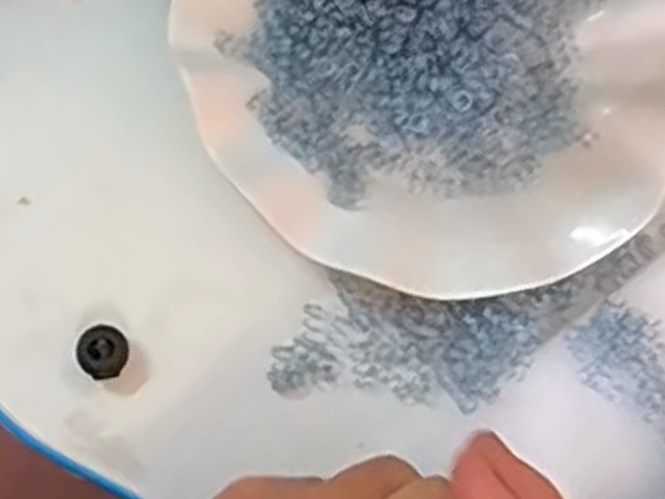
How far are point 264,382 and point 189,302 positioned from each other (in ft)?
0.13

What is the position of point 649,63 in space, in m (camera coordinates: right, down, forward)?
(0.114, -0.068, 0.386)

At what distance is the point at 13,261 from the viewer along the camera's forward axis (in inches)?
13.79

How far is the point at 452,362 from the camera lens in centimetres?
36.1

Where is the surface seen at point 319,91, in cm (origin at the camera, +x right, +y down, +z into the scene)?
(-0.5, -5.8, 36.8)

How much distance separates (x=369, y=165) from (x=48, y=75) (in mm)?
125

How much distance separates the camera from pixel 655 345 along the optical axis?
0.36m

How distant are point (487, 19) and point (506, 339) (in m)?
0.12

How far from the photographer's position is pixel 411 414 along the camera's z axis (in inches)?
14.08

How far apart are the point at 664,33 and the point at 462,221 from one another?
105 millimetres

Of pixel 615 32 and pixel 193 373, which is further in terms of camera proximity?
pixel 615 32

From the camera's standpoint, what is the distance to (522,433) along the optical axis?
35.6cm

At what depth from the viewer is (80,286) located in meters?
0.35

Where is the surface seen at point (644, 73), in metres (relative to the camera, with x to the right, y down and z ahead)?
(0.111, -0.064, 0.384)

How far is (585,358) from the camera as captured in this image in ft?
1.19

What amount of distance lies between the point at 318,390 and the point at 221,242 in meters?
0.06

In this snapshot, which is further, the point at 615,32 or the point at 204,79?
the point at 615,32

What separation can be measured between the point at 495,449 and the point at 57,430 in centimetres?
14.5

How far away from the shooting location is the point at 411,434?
356 millimetres

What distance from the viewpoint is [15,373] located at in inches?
13.28
